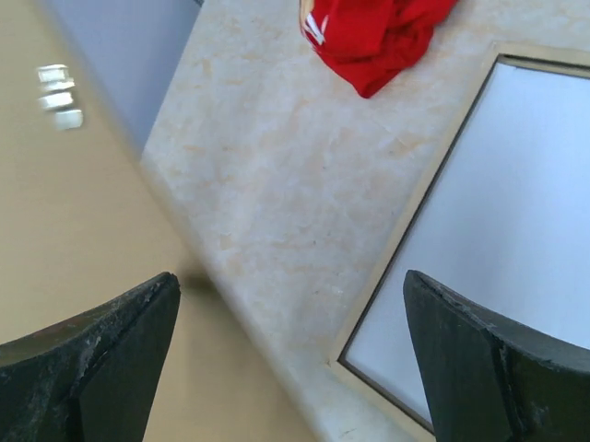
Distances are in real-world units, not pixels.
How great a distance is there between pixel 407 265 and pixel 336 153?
0.193 meters

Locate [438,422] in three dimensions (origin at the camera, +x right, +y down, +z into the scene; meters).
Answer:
(0.041, 0.057, 0.111)

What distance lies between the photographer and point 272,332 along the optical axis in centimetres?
55.5

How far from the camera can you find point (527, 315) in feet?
1.287

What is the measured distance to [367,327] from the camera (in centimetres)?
48.2

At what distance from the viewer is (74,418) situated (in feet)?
0.255

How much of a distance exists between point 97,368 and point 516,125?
0.481 m

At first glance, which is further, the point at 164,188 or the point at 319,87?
the point at 164,188

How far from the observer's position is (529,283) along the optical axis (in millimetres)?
398

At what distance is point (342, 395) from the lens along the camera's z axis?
47.8 centimetres

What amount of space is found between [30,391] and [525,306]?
0.435 meters

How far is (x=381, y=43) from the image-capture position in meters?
0.499

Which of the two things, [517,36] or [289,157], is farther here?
[289,157]

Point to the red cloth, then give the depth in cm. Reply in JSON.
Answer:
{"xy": [371, 32], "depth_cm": 49.1}

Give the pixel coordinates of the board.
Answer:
[3, 184]

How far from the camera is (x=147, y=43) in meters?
0.843

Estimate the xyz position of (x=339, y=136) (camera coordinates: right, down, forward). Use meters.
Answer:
(0.065, -0.121, 0.575)

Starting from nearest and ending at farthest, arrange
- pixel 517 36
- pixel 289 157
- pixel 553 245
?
pixel 553 245, pixel 517 36, pixel 289 157

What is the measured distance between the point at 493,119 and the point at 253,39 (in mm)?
468
